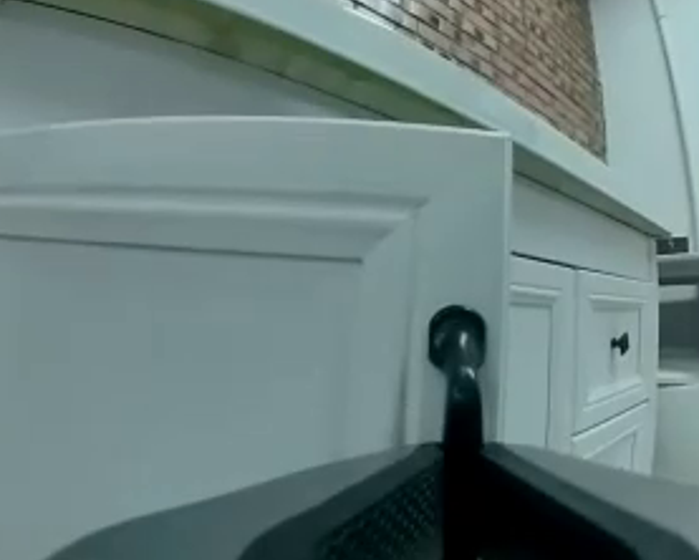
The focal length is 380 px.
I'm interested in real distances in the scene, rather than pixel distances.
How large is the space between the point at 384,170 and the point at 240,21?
16.1cm

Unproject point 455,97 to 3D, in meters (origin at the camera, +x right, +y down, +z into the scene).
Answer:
(0.083, -0.151, 0.282)

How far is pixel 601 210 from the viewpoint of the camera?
18.32 inches

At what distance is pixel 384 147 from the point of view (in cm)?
13.1

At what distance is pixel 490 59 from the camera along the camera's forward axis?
1.034m

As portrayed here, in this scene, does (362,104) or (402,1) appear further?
(402,1)

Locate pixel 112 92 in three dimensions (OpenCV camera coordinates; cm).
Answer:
(-14.9, -10.9, 20.8)

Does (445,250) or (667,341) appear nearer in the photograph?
(445,250)

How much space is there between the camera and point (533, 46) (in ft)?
3.781

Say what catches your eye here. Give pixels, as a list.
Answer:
- door panel [185,356]
- handle [458,432]

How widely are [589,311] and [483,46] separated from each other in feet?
3.216

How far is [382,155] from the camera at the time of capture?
131 millimetres

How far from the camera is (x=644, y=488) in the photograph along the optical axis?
62mm

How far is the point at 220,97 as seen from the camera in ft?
0.783

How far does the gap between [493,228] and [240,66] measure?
0.217m

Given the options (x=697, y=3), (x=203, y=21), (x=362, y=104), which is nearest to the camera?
(x=203, y=21)

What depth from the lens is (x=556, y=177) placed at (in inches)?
15.08

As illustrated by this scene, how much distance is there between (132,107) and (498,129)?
28.5cm
